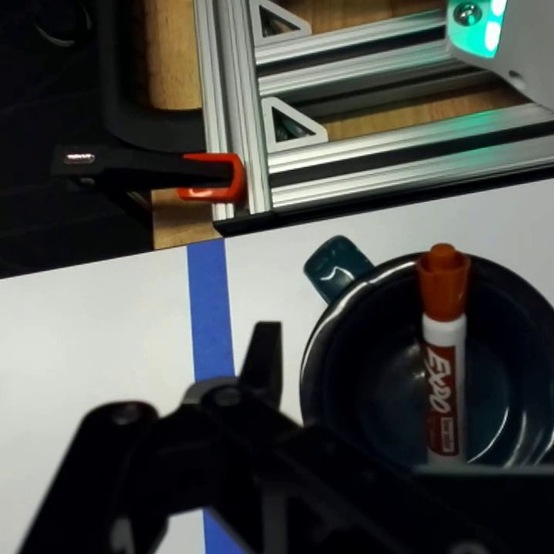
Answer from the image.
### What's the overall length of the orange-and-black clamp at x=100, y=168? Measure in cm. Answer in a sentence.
Based on the photo, the length of the orange-and-black clamp at x=100, y=168 is estimated at 10.9 centimeters.

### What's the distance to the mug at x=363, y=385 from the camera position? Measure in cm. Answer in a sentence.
The depth of the mug at x=363, y=385 is 27.2 centimeters.

